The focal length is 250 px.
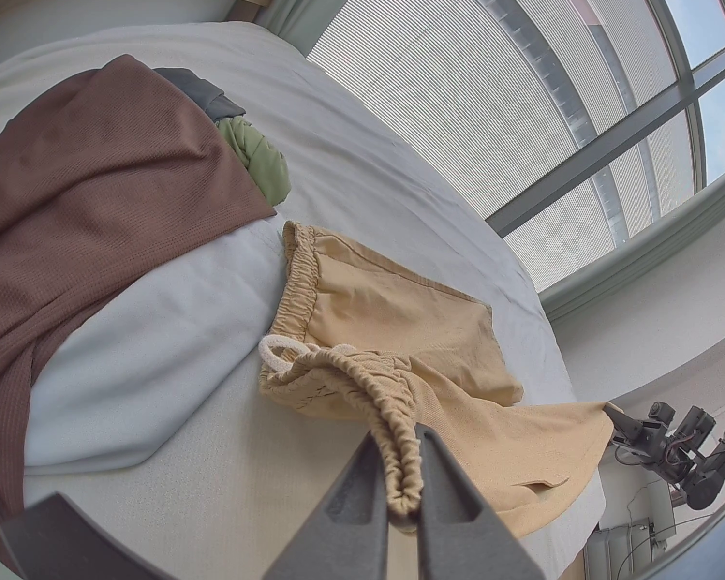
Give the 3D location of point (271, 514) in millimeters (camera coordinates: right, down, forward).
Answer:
(-68, 153, 133)

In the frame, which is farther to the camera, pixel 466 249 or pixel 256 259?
pixel 466 249

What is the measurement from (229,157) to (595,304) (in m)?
2.35

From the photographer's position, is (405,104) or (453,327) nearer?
(453,327)

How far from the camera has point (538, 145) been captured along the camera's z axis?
1.03 meters

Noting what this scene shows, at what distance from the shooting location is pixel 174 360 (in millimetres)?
140

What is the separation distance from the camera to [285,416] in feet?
0.60

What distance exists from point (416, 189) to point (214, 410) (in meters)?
0.68

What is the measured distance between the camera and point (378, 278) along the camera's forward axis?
1.022 feet

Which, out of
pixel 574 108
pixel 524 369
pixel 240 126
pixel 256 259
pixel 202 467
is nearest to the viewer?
pixel 202 467

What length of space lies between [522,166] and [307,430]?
5.061 ft

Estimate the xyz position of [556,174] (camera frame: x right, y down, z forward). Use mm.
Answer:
(1076, -671, 1088)

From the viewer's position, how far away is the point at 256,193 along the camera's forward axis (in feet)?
0.77

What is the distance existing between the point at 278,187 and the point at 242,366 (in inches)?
7.53

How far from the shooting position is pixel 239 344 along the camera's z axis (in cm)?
18.2

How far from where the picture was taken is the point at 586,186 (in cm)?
103.3

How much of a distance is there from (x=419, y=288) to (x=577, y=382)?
196.6cm

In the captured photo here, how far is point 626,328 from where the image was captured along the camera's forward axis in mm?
1227

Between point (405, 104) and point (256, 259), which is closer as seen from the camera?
point (256, 259)

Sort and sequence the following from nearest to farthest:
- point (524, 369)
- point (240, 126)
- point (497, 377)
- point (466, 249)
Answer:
1. point (240, 126)
2. point (497, 377)
3. point (524, 369)
4. point (466, 249)

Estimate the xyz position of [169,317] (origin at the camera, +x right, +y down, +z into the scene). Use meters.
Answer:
(-0.126, 0.016, 0.142)

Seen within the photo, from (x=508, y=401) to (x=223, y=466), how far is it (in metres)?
0.37

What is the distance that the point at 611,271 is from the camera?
4.122 ft
